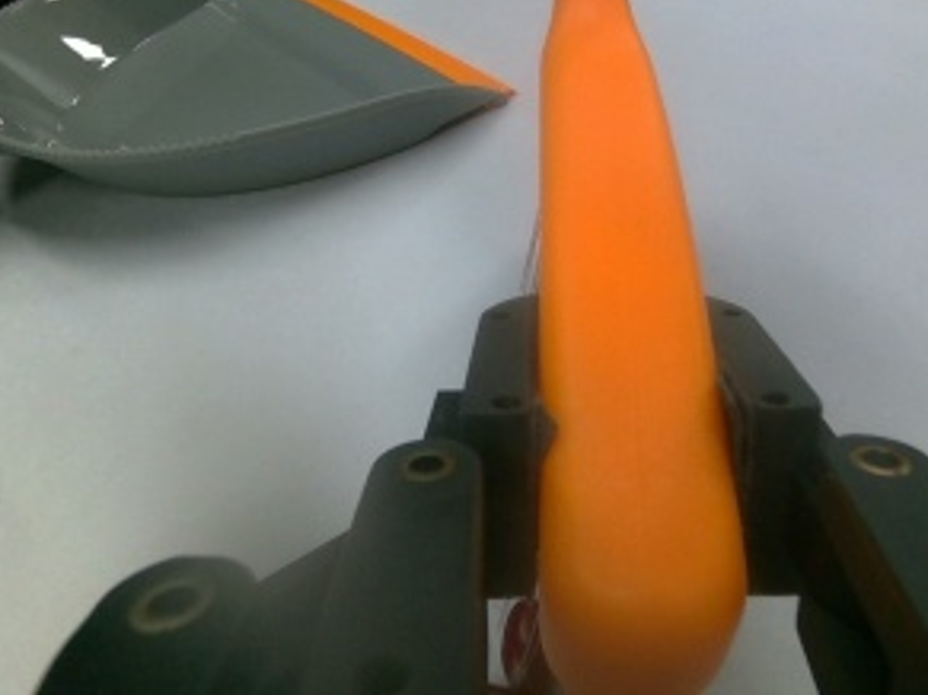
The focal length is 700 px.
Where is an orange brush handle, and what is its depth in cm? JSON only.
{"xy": [639, 518], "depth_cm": 7.5}
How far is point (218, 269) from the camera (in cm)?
20.5
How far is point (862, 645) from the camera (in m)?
0.06
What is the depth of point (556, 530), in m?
0.08
